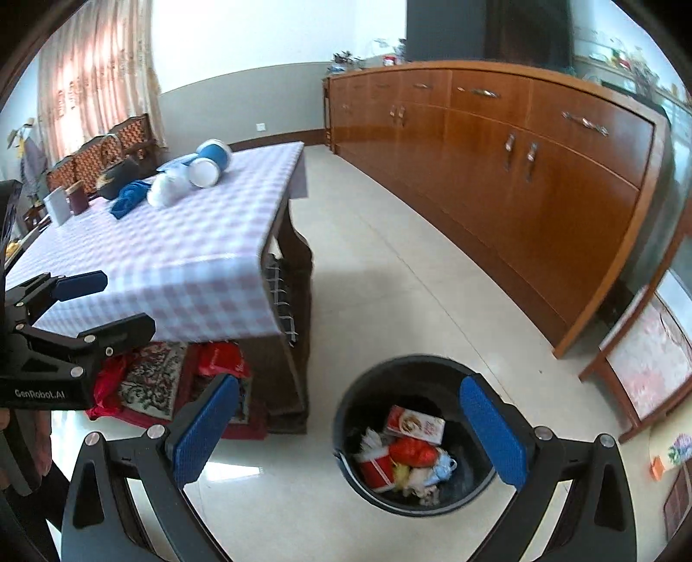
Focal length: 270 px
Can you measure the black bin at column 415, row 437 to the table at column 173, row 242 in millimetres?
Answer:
Approximately 474 millimeters
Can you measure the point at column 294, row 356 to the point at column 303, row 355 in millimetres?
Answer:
Approximately 21 millimeters
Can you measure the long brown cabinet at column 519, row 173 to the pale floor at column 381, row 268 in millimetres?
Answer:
Approximately 577 millimeters
